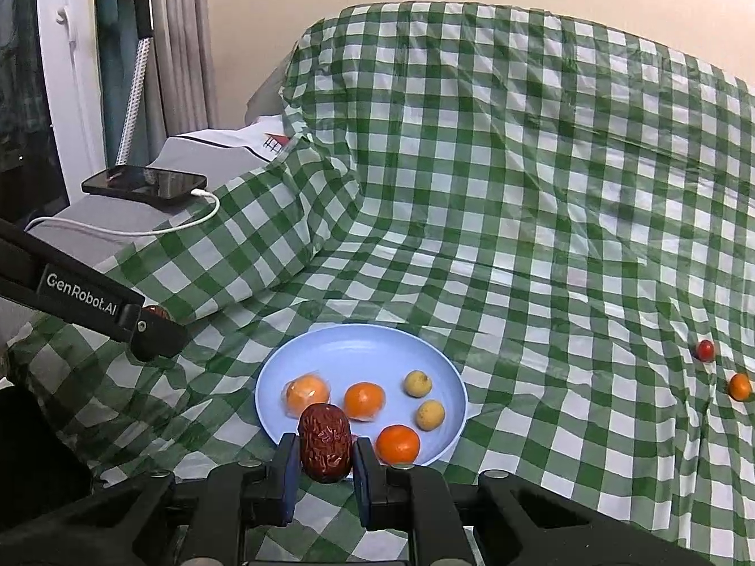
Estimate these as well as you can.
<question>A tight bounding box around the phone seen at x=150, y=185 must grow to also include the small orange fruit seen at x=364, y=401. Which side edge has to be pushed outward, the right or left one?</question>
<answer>right</answer>
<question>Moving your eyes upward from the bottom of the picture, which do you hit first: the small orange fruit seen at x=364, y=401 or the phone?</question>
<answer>the small orange fruit</answer>
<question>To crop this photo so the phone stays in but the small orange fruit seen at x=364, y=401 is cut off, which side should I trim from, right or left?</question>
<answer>right</answer>
